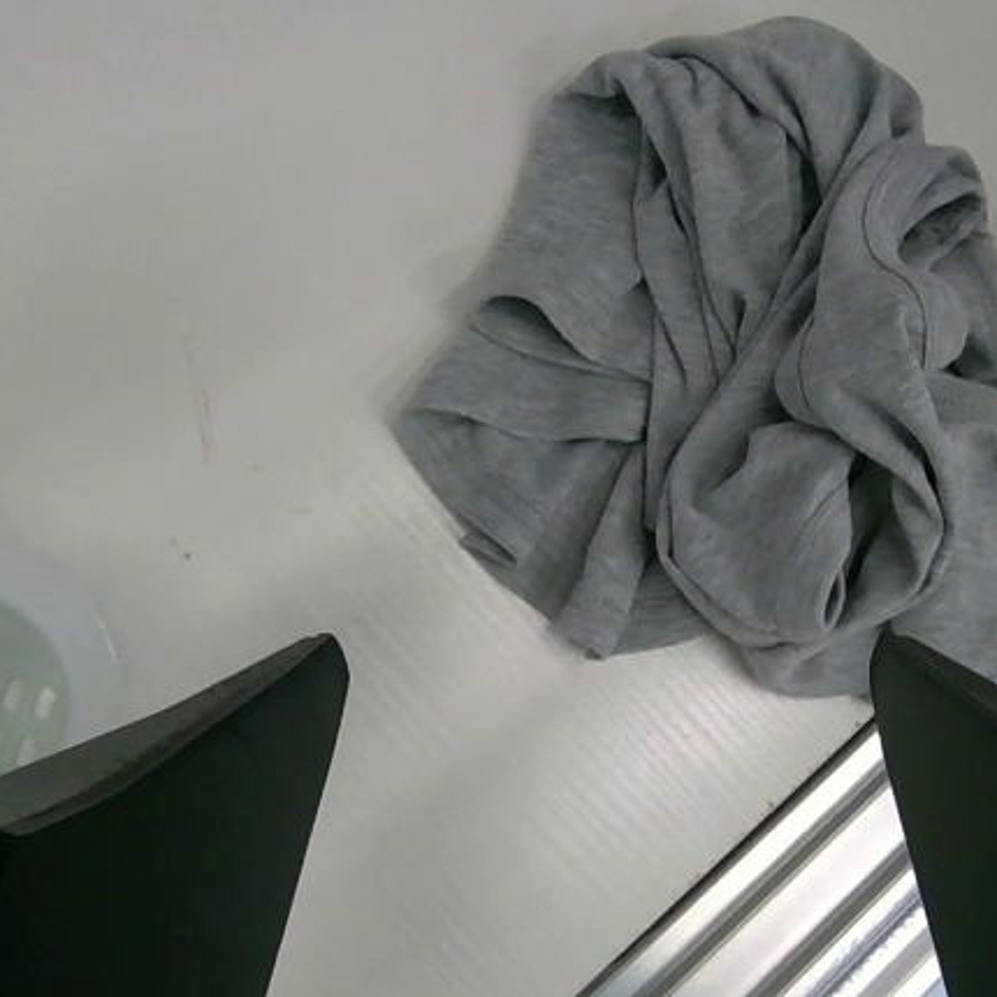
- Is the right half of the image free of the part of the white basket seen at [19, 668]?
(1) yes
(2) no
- (1)
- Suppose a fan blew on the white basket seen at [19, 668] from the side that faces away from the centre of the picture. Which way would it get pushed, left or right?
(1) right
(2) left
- (1)
